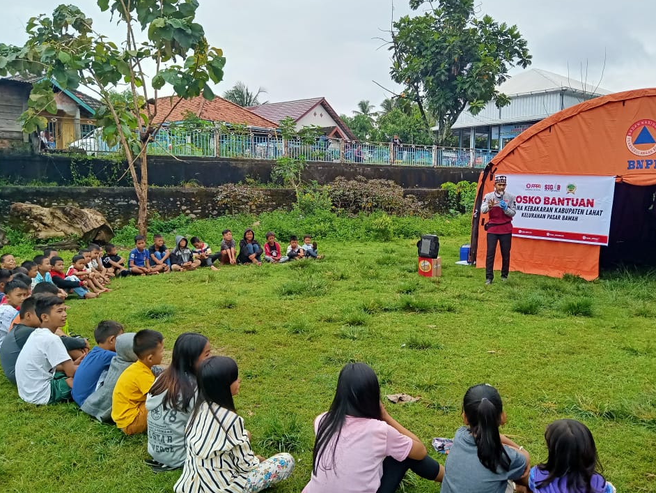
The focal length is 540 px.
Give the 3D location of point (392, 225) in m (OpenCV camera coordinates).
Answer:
(1.88, -0.61, 15.69)

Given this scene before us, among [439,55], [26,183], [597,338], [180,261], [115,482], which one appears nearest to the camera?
[115,482]

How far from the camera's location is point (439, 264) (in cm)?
972

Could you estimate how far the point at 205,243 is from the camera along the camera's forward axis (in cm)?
1311

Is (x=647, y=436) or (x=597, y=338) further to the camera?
(x=597, y=338)

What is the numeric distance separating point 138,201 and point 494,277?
9.48m

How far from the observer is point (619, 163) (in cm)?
908

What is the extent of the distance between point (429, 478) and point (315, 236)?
11909mm

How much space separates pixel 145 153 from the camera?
12.8 m

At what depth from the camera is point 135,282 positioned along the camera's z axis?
963 cm

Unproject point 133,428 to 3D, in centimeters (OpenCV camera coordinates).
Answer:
(-143, 133, 395)

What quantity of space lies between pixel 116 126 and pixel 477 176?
16.4 metres

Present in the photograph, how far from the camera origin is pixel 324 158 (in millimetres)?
19715

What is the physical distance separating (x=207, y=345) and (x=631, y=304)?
644cm

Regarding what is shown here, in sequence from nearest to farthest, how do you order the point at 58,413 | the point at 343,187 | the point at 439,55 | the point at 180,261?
the point at 58,413 → the point at 180,261 → the point at 343,187 → the point at 439,55

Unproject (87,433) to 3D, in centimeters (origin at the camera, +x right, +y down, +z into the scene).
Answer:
(-180, 139, 403)

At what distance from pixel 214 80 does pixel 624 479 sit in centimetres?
1051

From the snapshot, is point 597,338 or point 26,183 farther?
point 26,183

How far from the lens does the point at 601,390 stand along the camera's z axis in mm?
4606

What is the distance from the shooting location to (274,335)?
6.33 metres

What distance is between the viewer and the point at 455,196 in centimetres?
2113

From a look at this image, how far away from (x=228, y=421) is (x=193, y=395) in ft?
1.49
